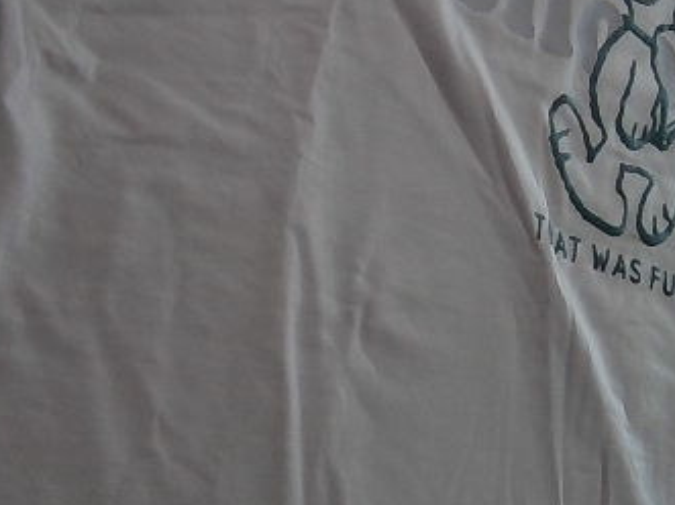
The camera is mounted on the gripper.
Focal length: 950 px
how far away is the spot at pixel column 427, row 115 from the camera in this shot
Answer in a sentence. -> It's roughly 32 cm from the lens.
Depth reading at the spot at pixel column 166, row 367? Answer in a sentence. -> It's roughly 26 cm from the lens.
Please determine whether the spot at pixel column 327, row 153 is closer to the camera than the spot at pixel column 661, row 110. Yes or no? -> yes
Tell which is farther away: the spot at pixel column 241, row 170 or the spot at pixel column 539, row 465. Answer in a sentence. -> That's the spot at pixel column 539, row 465.
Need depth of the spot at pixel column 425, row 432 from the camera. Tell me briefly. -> 31 cm from the camera.
